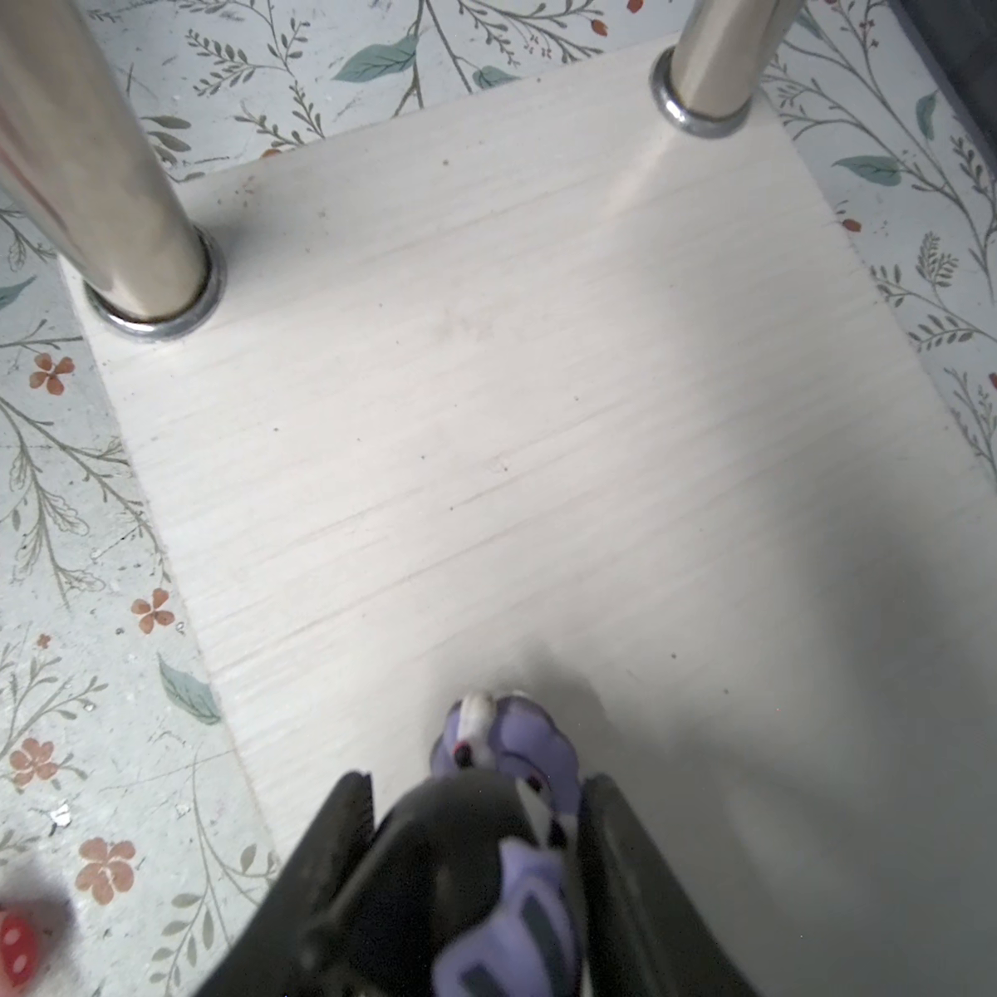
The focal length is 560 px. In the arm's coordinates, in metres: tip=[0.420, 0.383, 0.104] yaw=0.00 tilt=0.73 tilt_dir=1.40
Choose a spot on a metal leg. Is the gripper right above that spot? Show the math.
Metal leg: at (2, 64)
Where the gripper would land: (474, 805)
Error right in the image ~ -0.069 m
Error up in the image ~ 0.095 m
Image right, in the arm's axes = (cos(yaw), sin(yaw)) = (cos(0.00), sin(0.00)) = (1.000, 0.000)
Image up, in the arm's axes = (-sin(yaw), cos(yaw)) = (0.000, 1.000)
Move = error right * image right + error up * image up = -0.069 * (1.000, 0.000) + 0.095 * (0.000, 1.000) = (-0.069, 0.095) m
New position = tip + move = (0.420, 0.383) + (-0.069, 0.095) = (0.351, 0.478) m
Length of the move = sqrt((-0.069)**2 + 0.095**2) = 0.117 m
Lined up (within 0.02 m)? 0.117 >= 0.02, so no
